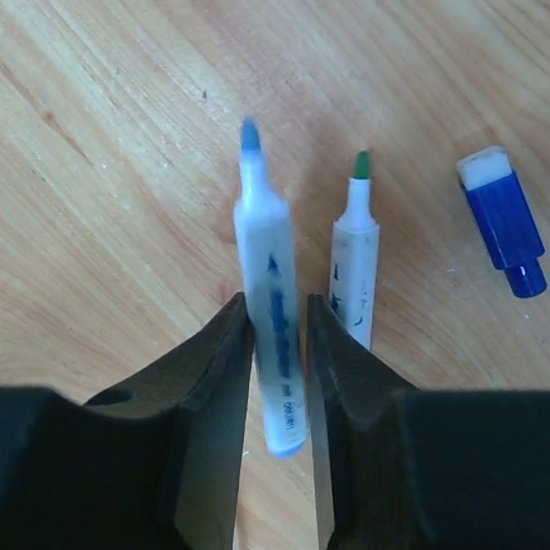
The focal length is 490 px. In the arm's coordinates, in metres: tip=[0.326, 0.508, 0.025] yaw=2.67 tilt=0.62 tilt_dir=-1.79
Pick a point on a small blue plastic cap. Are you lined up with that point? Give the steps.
Small blue plastic cap: pixel (527, 283)
Where the gripper would land, going straight down: (279, 308)
Gap right in the picture ≈ 0.068 m
Gap up in the picture ≈ 0.014 m
Picture right, in the arm's axes = (cos(yaw), sin(yaw)) = (cos(2.67), sin(2.67)) = (-0.891, 0.454)
Picture up, in the arm's axes = (-sin(yaw), cos(yaw)) = (-0.454, -0.891)
Move = gap right × picture right + gap up × picture up = 0.068 × (-0.891, 0.454) + 0.014 × (-0.454, -0.891) = (-0.067, 0.018) m
New position = tip + move = (0.326, 0.508) + (-0.067, 0.018) = (0.259, 0.526) m
Length of the move = √((-0.067)² + 0.018²) = 0.069 m
Lined up (within 0.02 m)? 0.069 ≥ 0.02, so no
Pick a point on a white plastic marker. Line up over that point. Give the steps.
White plastic marker: pixel (263, 228)
Where the gripper would land, going straight down: (279, 308)
Gap right in the picture ≈ 0.002 m
Gap up in the picture ≈ 0.031 m
Picture right, in the arm's axes = (cos(yaw), sin(yaw)) = (cos(2.67), sin(2.67)) = (-0.891, 0.454)
Picture up, in the arm's axes = (-sin(yaw), cos(yaw)) = (-0.454, -0.891)
Move = gap right × picture right + gap up × picture up = 0.002 × (-0.891, 0.454) + 0.031 × (-0.454, -0.891) = (-0.016, -0.027) m
New position = tip + move = (0.326, 0.508) + (-0.016, -0.027) = (0.310, 0.481) m
Length of the move = √((-0.016)² + (-0.027)²) = 0.031 m
Lined up before the move (within 0.02 m)? 0.031 ≥ 0.02, so no
